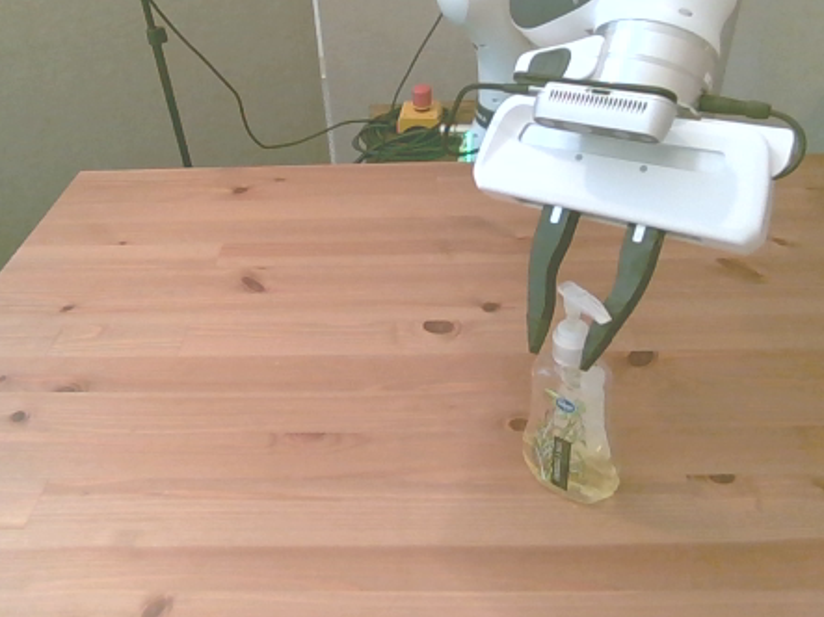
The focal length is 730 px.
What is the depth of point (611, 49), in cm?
48.1
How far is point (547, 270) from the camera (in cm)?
49.6
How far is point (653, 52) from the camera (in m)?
0.466
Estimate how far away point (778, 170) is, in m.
0.446
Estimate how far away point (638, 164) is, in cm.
47.6
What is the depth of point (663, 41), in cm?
46.6
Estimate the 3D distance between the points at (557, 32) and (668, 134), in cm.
13.0
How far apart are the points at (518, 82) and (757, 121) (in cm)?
16.0
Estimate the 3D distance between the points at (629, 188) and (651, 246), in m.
0.040
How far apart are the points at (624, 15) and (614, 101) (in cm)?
5.7
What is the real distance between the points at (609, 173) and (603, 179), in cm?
0.5
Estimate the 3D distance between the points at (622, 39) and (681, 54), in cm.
3.8
